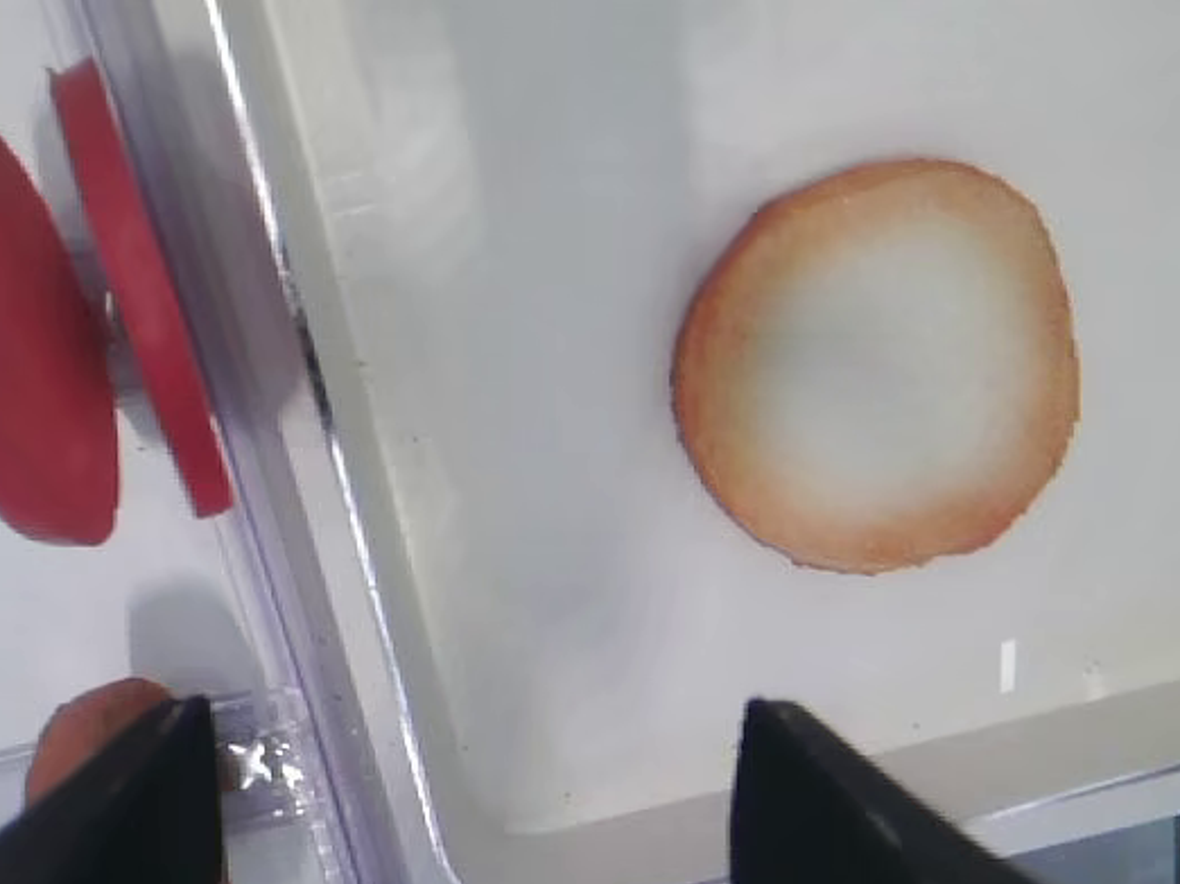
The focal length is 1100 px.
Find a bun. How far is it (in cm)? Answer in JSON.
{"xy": [878, 378], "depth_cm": 25.8}
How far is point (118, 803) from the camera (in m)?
0.092
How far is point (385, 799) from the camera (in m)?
0.294
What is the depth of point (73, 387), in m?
0.205
